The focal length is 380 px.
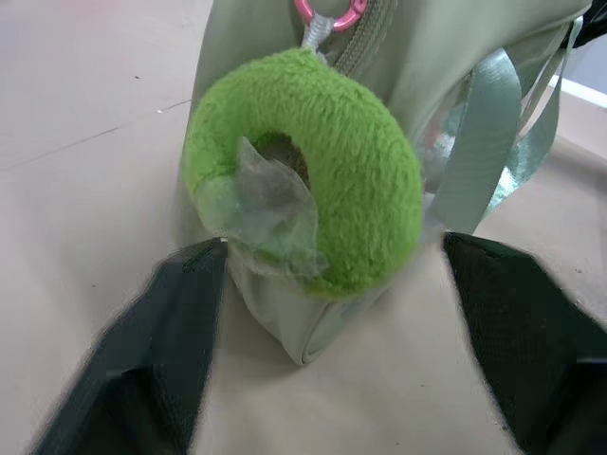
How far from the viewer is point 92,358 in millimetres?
60

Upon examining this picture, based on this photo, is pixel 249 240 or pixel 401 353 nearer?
pixel 249 240

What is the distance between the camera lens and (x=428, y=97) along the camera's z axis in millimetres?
109

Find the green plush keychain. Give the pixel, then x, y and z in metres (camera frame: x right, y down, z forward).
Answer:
[322,179], at (0.004, -0.012, 0.091)

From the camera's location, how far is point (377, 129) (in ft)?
0.283

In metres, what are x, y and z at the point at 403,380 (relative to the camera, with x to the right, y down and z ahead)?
(0.048, 0.074, 0.180)

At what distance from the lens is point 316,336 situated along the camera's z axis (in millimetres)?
162

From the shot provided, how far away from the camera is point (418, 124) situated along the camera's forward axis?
4.39 inches

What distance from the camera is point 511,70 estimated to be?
12.2 cm

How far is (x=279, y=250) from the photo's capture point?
9.3cm

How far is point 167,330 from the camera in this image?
0.208 feet

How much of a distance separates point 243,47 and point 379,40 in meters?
0.044

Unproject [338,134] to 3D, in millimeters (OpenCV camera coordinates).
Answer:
(8, -22, 88)

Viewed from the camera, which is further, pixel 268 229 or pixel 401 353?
pixel 401 353

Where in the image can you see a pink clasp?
(330, 12)

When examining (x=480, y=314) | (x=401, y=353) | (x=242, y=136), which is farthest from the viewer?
(x=401, y=353)

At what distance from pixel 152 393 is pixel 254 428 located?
107 millimetres

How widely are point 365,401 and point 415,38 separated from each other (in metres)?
0.148
